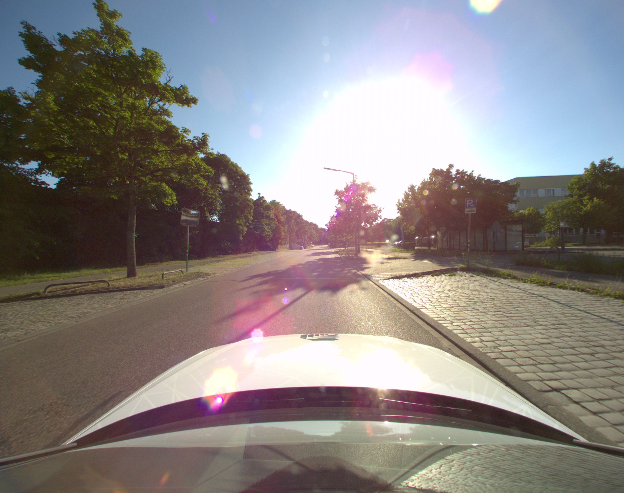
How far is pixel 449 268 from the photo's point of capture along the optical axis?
10.6m

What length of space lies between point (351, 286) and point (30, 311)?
8.72 meters

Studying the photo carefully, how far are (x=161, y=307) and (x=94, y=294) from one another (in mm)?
3787

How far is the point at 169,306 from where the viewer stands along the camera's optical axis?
248 inches

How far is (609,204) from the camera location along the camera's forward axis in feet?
114

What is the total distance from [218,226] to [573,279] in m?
37.0

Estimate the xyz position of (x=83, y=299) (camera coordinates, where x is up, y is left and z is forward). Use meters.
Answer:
(-1.64, 7.10, 7.13)

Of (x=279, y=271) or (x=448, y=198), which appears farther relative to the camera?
(x=448, y=198)

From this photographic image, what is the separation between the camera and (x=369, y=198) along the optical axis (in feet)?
102

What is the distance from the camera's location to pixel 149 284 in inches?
353

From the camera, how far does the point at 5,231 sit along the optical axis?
1062 cm

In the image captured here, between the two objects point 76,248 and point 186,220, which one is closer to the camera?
point 76,248

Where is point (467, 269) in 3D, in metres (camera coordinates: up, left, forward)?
(-1.08, -6.90, 10.66)

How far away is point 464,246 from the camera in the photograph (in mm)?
28581

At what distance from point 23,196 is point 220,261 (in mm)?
12682

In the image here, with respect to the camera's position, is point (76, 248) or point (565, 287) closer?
point (565, 287)

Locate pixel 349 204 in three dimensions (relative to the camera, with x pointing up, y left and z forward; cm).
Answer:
(514, -427, 2985)

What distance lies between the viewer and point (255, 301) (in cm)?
623

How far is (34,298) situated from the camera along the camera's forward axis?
7170 mm

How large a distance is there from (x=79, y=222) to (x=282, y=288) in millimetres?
14863

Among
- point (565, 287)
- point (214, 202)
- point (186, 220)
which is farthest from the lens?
point (186, 220)

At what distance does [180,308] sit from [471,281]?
9.24 metres

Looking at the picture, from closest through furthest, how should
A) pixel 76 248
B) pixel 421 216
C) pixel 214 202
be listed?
pixel 76 248 < pixel 214 202 < pixel 421 216
